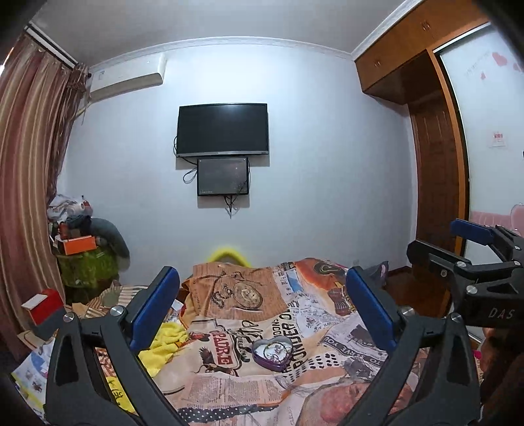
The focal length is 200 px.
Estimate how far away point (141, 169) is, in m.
1.442
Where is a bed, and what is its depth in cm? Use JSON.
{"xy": [327, 327], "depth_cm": 45.6}
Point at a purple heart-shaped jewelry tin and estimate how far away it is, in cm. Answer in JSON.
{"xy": [272, 353], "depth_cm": 38.9}
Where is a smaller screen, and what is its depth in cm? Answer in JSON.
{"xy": [222, 176], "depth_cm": 148.3}
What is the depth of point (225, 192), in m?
1.497
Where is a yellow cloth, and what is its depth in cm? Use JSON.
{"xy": [163, 343], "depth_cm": 45.2}
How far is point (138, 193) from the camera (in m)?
1.453
